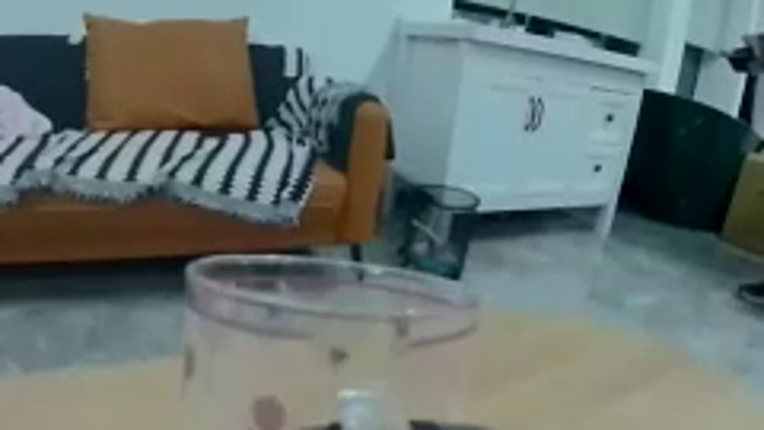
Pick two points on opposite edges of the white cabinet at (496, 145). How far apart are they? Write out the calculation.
Real size ≈ 66.3 cm
Opposite edges: (485, 215), (517, 29)
Apparent size = √((517 - 485)² + (215 - 29)²) = 189 px
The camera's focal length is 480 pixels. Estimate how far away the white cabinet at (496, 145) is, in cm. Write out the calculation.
Distance from the camera = focal length × real size / apparent size = 480 × 66.3 / 189 = 168.4 cm
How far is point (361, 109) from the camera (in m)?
1.200
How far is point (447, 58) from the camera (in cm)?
158.0
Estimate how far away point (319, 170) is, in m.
1.227
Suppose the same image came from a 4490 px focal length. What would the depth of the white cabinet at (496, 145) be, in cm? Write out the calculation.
Distance from the camera = focal length × real size / apparent size = 4490 × 66.3 / 189 = 1575.1 cm
